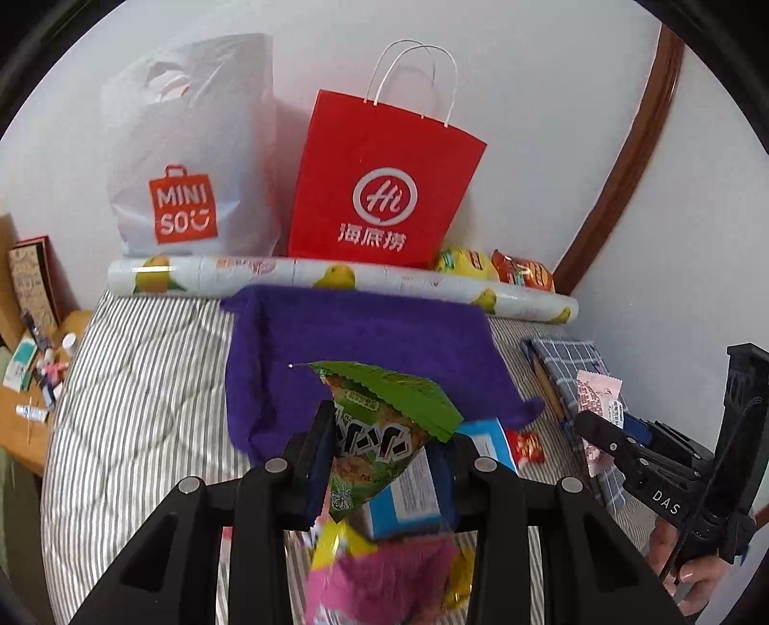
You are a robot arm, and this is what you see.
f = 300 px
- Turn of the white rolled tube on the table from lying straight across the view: 13°
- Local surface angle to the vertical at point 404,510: 86°
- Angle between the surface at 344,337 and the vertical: 88°
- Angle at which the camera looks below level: 39°
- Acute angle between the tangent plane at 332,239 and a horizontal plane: 90°
